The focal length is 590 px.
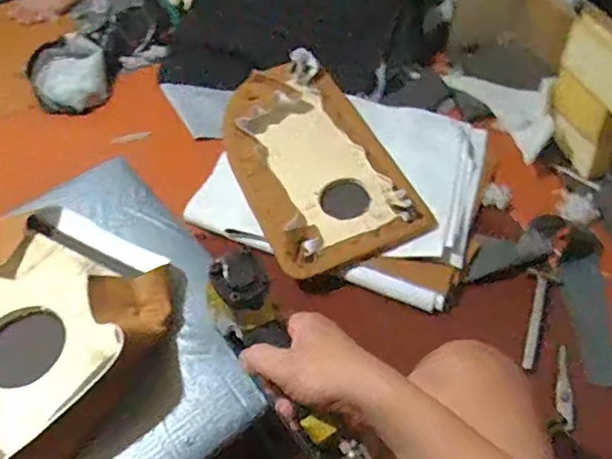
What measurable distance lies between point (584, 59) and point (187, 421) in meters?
0.783

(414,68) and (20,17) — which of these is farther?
(20,17)

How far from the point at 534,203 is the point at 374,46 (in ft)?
1.457

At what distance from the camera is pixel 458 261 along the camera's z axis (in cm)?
91.3

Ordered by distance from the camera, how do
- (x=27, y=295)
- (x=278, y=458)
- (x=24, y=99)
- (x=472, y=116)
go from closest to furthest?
(x=27, y=295)
(x=278, y=458)
(x=472, y=116)
(x=24, y=99)

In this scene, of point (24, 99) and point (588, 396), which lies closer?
point (588, 396)

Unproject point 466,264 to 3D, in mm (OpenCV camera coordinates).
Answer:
(248, 55, 920)

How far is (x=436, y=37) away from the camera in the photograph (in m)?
1.177

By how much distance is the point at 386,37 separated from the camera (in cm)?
116.9

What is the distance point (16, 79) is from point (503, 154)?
1034 millimetres

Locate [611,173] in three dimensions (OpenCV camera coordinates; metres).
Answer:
(0.504, -0.093, 0.977)

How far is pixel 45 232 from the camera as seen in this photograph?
0.665 meters

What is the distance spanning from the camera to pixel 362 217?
937 millimetres

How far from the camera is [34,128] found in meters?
1.230

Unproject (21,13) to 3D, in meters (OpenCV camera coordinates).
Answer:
(-0.682, -0.518, 1.423)

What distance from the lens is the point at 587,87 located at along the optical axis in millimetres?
920

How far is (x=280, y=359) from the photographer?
0.466m

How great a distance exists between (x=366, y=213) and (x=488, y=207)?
0.714 ft

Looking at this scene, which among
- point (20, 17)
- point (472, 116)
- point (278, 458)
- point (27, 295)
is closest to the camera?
point (27, 295)

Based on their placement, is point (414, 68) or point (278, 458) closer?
point (278, 458)

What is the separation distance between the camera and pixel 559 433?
2.552ft

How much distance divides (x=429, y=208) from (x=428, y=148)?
150mm

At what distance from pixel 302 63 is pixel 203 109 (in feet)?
0.740
